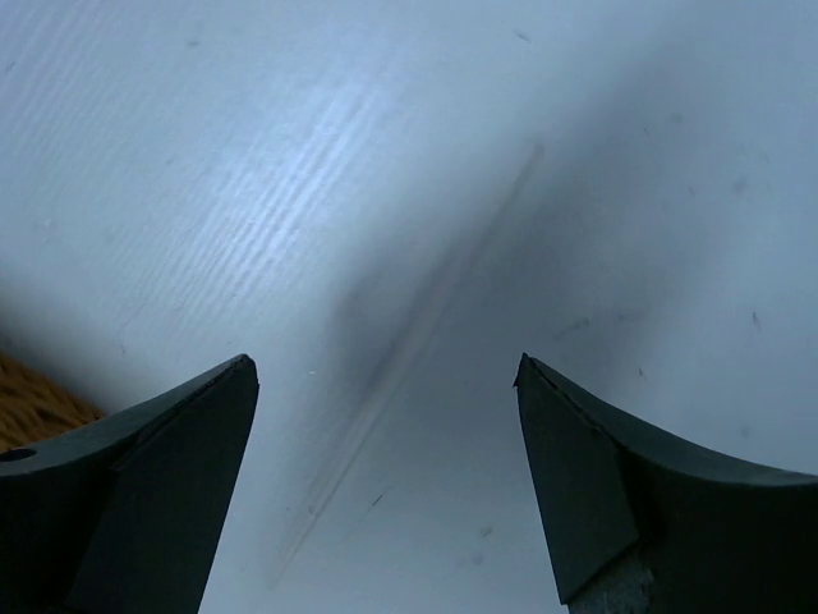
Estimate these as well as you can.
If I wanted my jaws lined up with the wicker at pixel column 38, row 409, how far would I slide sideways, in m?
0.139 m to the left, approximately.

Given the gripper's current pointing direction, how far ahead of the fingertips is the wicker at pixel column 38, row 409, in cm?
The wicker at pixel column 38, row 409: 1.1 cm.

